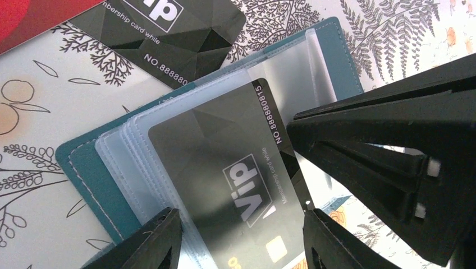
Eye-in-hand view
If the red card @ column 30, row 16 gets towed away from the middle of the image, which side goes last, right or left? right
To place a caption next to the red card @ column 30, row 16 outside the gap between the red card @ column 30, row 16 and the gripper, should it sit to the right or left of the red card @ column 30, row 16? left
